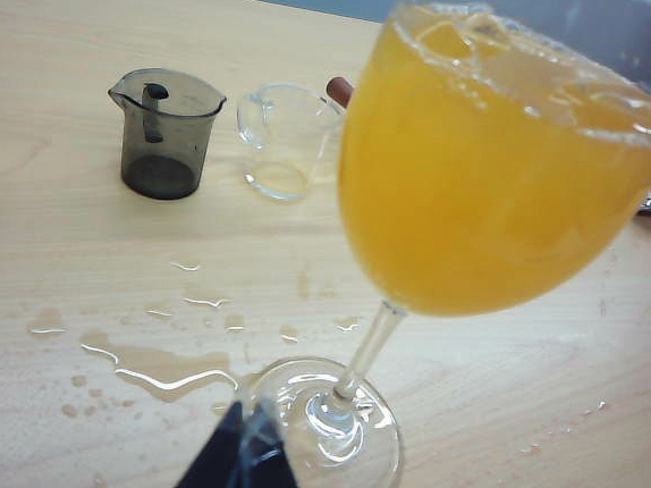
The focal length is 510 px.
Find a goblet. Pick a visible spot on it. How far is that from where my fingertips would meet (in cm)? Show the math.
Where the fingertips would meet: pixel (247, 423), depth ~ 9.5 cm
Goblet: pixel (481, 160), depth ~ 10.4 cm
Ahead = object depth - fingertip depth = 10.4 - 9.5 = 0.9 cm
Right of the fingertips ~ 4.6 cm
Down from the fingertips ~ -4.9 cm
Total distance = sqrt(ahead**2 + right**2 + down**2) = sqrt(0.9**2 + 4.6**2 + (-4.9)**2) = 6.8 cm
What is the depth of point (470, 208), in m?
0.111
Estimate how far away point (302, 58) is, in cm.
58.1
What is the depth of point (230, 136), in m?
0.404
